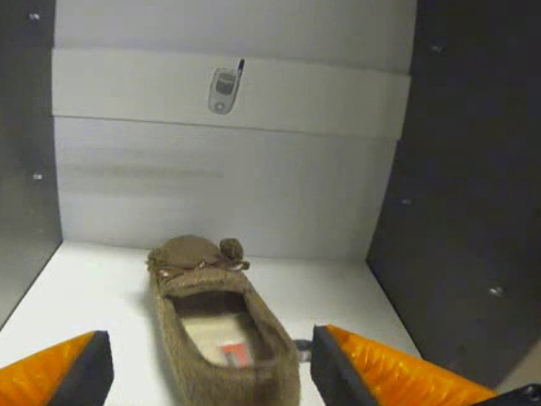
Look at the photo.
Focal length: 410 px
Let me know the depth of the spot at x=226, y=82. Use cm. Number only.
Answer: 35.9
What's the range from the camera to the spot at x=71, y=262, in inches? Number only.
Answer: 14.7
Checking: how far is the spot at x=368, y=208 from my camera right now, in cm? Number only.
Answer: 43.9
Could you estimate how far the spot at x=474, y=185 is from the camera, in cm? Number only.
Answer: 26.2
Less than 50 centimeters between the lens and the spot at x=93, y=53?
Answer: Yes.
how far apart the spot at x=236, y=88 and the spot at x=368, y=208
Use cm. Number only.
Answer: 20.1
